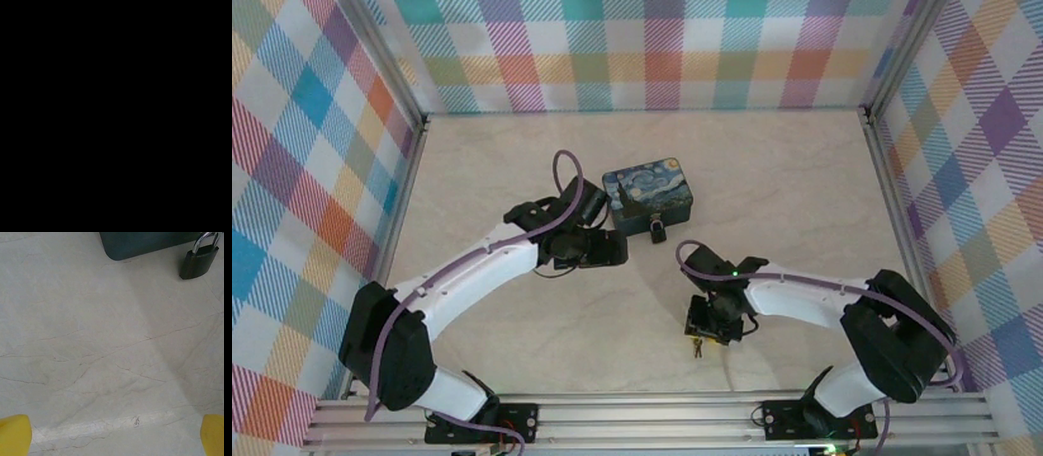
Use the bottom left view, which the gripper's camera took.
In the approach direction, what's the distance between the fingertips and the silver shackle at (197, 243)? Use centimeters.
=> approx. 13.5 centimeters
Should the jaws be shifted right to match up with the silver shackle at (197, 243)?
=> yes
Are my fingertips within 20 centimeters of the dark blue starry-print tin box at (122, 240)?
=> yes
